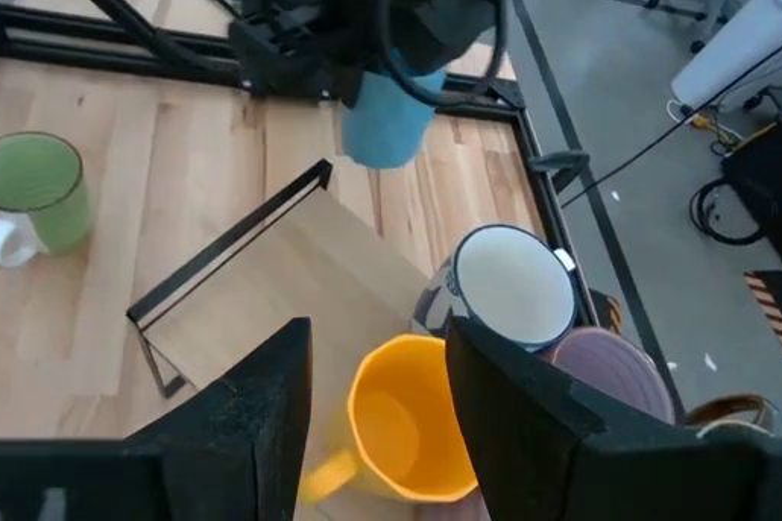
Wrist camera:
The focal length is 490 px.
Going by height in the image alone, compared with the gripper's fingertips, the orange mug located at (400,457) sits lower.
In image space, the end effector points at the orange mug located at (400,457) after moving down.
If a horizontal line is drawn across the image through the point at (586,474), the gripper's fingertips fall above it.
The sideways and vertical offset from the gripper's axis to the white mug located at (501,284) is 0.09 m right and 0.07 m down.
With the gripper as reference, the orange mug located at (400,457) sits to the right.
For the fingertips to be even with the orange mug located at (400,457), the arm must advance 0.17 m.
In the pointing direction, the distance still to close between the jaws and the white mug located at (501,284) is 0.19 m.
